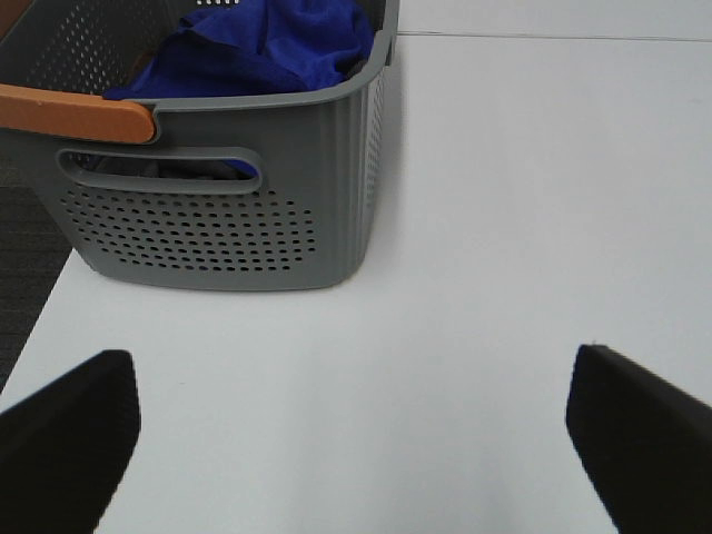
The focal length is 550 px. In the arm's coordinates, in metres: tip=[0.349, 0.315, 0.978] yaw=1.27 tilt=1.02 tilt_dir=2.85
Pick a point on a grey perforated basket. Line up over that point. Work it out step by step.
Grey perforated basket: at (224, 224)
Where the gripper would land: below the picture
Error right in the picture ≈ -0.085 m
Error up in the picture ≈ 0.185 m
Picture right, in the arm's axes = (cos(yaw), sin(yaw)) = (cos(1.27), sin(1.27)) = (0.296, 0.955)
Picture up, in the arm's axes = (-sin(yaw), cos(yaw)) = (-0.955, 0.296)
Move = error right × picture right + error up × picture up = -0.085 × (0.296, 0.955) + 0.185 × (-0.955, 0.296) = (-0.202, -0.026) m
Target = tip + move = (0.349, 0.315) + (-0.202, -0.026) = (0.147, 0.289) m
Distance to move = √((-0.202)² + (-0.026)²) = 0.204 m
Lined up before the move (within 0.02 m)? 0.204 ≥ 0.02, so no
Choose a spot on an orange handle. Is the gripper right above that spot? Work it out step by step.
Orange handle: at (67, 110)
Where the gripper would land: below the picture
Error right in the picture ≈ -0.148 m
Error up in the picture ≈ 0.182 m
Picture right, in the arm's axes = (cos(yaw), sin(yaw)) = (cos(1.27), sin(1.27)) = (0.296, 0.955)
Picture up, in the arm's axes = (-sin(yaw), cos(yaw)) = (-0.955, 0.296)
Move = error right × picture right + error up × picture up = -0.148 × (0.296, 0.955) + 0.182 × (-0.955, 0.296) = (-0.218, -0.087) m
Target = tip + move = (0.349, 0.315) + (-0.218, -0.087) = (0.131, 0.228) m
Distance to move = √((-0.218)² + (-0.087)²) = 0.235 m
Lined up (within 0.02 m)? 0.235 ≥ 0.02, so no
